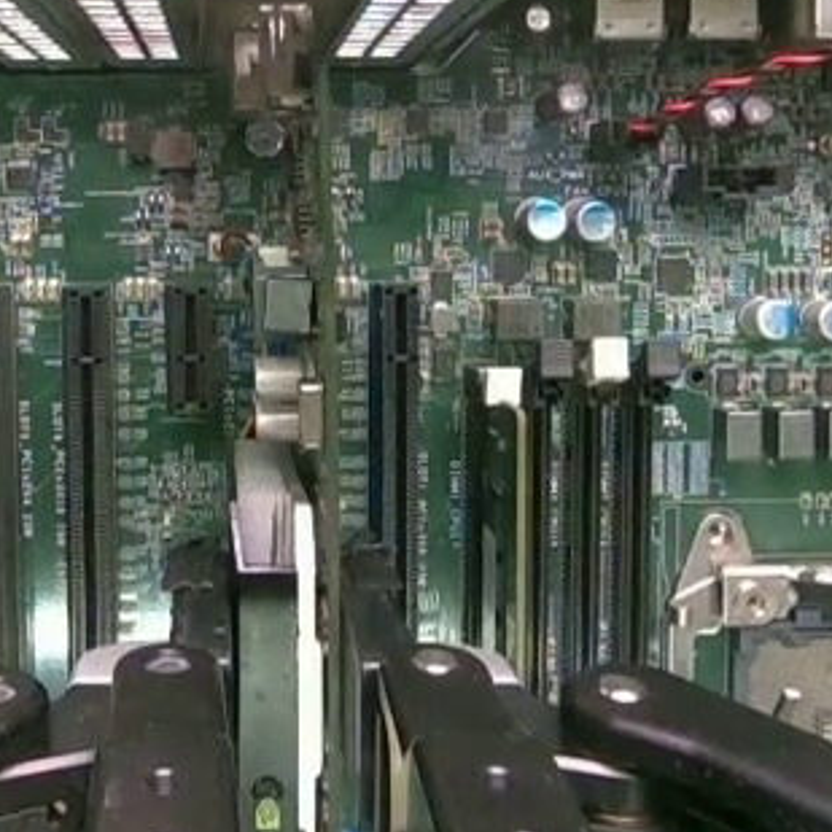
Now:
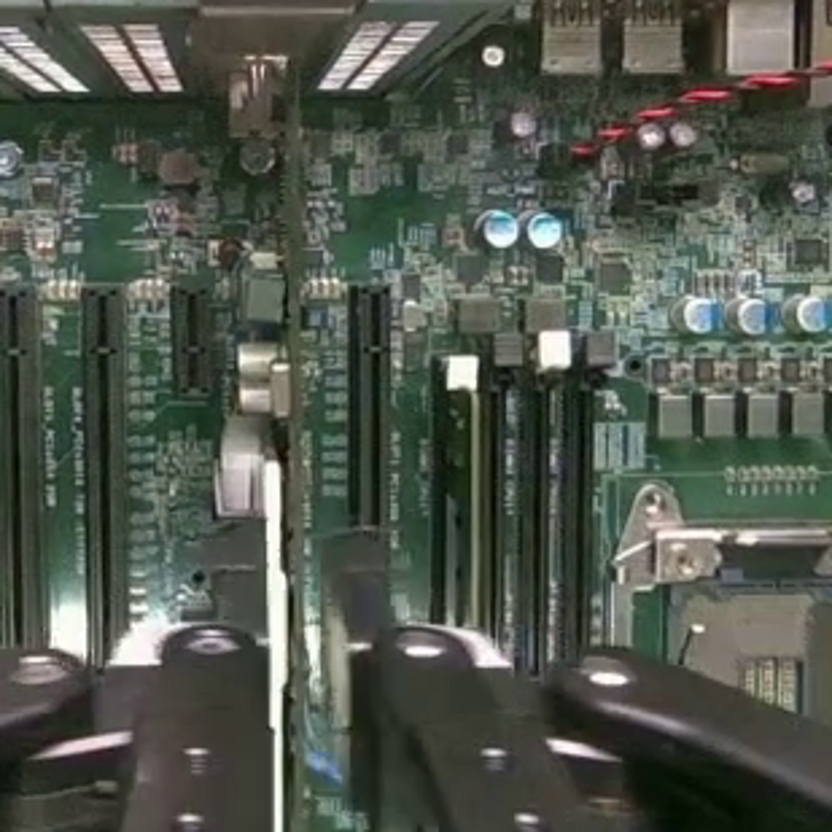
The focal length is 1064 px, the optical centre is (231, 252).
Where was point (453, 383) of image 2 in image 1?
[493, 398]
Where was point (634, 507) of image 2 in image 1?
[696, 539]
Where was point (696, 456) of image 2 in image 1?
[767, 480]
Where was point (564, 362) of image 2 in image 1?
[621, 373]
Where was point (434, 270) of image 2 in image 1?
[468, 267]
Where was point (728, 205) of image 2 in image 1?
[805, 193]
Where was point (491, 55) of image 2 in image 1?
[535, 17]
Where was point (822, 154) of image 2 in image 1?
out of view
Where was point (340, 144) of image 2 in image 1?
[360, 122]
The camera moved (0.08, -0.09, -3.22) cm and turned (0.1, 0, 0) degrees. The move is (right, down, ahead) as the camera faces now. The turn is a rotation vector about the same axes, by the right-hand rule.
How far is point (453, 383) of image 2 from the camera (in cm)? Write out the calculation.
Match in image 1: (493, 398)
Lens distortion: small
Corrected for the turn = (493, 398) rotated by (-0.1, 0, 0) degrees = (493, 400)
Parallax in x = 493 - 453 = 40 px
Pixels from centre = 493 - 231 = 262 px
Depth = (focal length · move right - pixels from centre · move ahead) / parallax = (1064 · 0.08 - 262 · (-3.22)) / 40 = (85.12 - (-843.64)) / 40 = 928.76 / 40 = 23.2 cm
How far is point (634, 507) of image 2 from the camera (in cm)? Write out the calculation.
Match in image 1: (696, 539)
Lens distortion: small
Corrected for the turn = (696, 539) rotated by (-0.1, 0, 0) degrees = (696, 541)
Parallax in x = 696 - 634 = 62 px
Pixels from centre = 696 - 231 = 465 px
Depth = (focal length · move right - pixels from centre · move ahead) / parallax = (1064 · 0.08 - 465 · (-3.22)) / 62 = (85.12 - (-1497.3)) / 62 = 1582.42 / 62 = 25.5 cm
